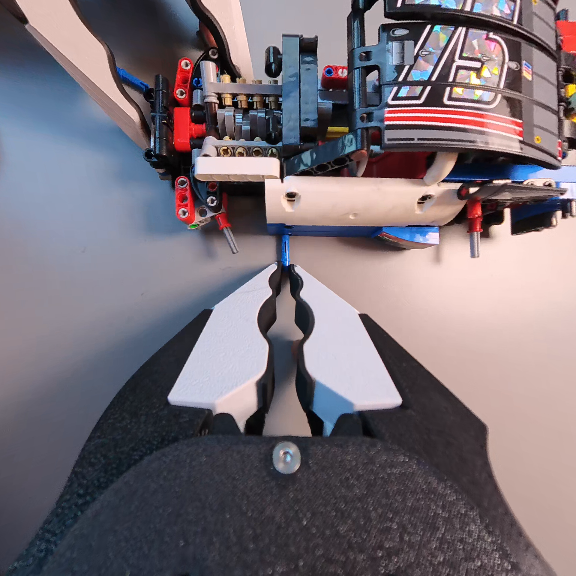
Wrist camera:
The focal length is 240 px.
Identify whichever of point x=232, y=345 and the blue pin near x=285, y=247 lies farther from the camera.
the blue pin near x=285, y=247
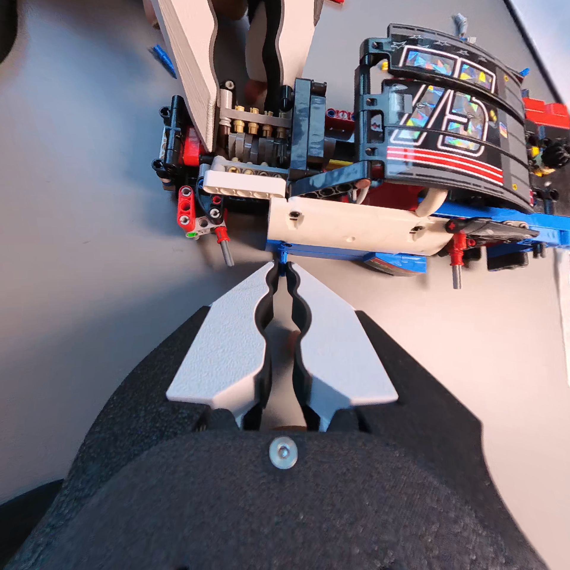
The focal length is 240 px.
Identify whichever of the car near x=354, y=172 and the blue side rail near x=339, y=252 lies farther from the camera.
the blue side rail
